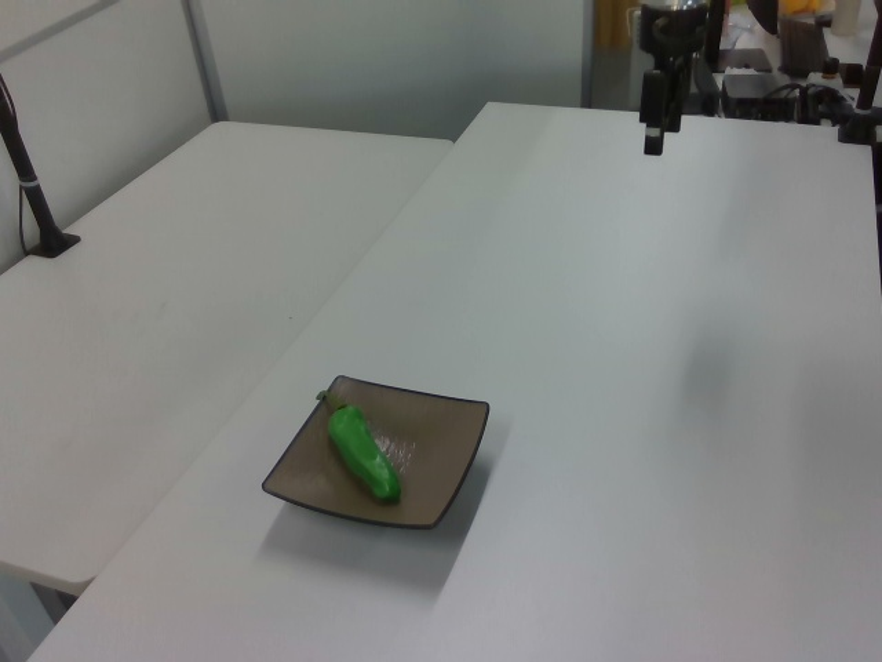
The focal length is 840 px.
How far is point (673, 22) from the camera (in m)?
0.956
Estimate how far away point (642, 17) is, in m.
0.984
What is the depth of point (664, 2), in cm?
94.2
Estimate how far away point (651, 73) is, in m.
0.967
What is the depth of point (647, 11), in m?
0.983
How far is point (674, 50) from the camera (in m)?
0.971
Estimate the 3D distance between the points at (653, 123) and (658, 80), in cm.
4.9
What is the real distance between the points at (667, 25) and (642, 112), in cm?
9.9
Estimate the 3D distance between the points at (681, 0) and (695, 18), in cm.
3.2
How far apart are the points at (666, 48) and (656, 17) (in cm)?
3.7
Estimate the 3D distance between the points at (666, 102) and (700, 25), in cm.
9.2
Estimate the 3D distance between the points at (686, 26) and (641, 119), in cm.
11.1
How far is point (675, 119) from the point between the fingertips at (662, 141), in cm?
4.7
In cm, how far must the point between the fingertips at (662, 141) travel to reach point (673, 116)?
4.8
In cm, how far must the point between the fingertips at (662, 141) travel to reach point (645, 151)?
5.0
